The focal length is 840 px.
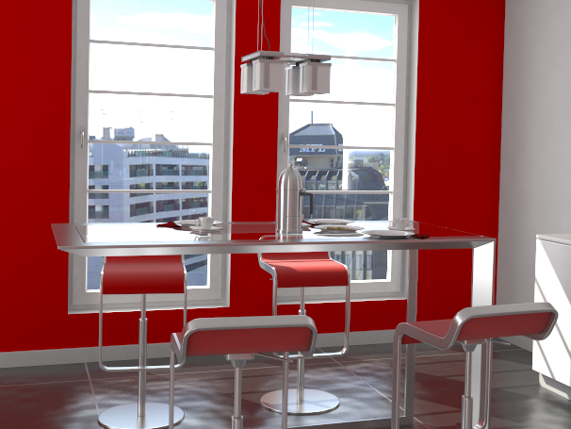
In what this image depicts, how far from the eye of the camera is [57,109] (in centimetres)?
507

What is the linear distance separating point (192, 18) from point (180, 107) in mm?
583

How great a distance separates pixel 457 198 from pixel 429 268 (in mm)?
537

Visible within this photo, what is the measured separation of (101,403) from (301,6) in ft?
9.27

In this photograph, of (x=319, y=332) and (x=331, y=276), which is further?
(x=319, y=332)

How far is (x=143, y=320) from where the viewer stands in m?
4.17

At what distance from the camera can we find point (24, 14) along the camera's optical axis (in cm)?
497

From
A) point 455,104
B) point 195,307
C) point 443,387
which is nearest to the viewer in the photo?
point 443,387

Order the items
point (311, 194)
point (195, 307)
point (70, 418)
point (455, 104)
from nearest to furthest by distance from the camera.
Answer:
1. point (311, 194)
2. point (70, 418)
3. point (195, 307)
4. point (455, 104)

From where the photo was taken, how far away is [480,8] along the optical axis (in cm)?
584

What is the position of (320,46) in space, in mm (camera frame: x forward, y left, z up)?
(5646, -241, 1144)

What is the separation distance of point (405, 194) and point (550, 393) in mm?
1812

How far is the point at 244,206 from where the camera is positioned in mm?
5458

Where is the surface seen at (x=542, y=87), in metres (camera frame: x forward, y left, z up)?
(5.47, -1.72, 0.85)

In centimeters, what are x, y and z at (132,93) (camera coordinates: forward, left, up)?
(530, 96, 76)

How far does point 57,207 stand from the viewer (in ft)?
16.8

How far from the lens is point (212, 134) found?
5470 millimetres

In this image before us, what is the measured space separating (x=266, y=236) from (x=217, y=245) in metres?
0.32

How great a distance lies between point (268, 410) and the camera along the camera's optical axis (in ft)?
14.2

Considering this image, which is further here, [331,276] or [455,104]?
[455,104]

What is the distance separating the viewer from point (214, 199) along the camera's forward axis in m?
5.51

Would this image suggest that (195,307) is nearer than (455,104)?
Yes

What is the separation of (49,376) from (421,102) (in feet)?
9.79
